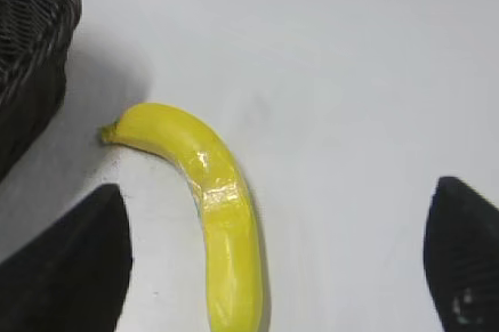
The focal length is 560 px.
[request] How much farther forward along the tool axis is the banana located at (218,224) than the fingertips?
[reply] 0.162 metres
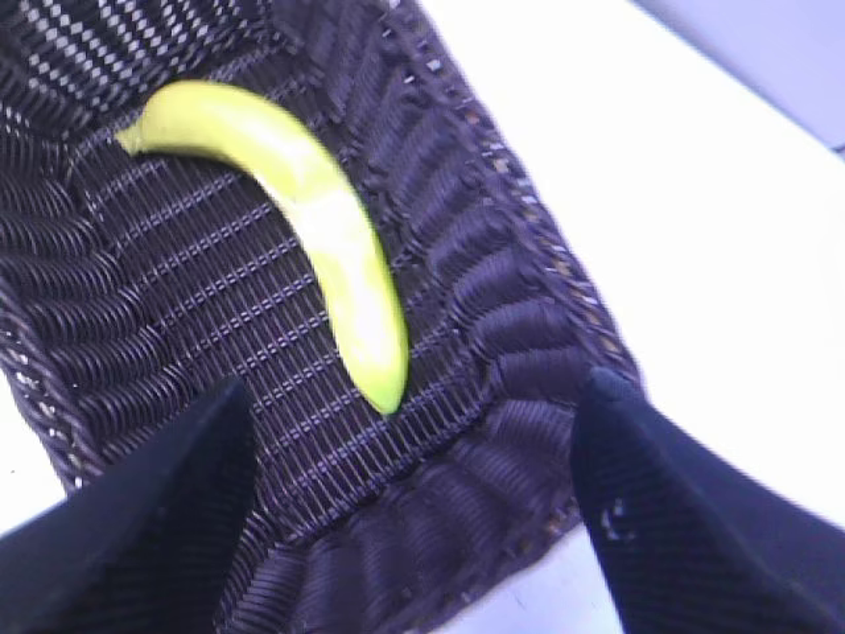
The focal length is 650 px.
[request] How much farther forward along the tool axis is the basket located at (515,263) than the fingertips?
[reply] 0.154 metres
